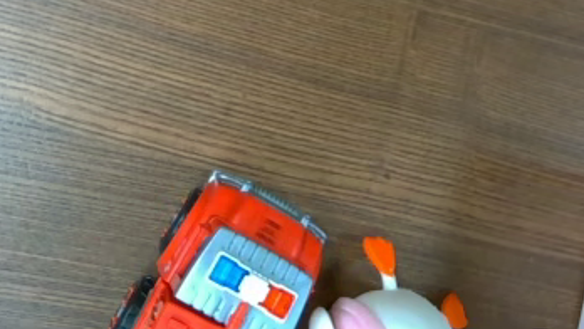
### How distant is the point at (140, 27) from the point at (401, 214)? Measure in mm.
approximately 149 mm

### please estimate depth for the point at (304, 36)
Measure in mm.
approximately 258 mm

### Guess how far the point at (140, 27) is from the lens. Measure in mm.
approximately 242 mm

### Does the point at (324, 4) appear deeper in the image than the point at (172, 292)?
yes

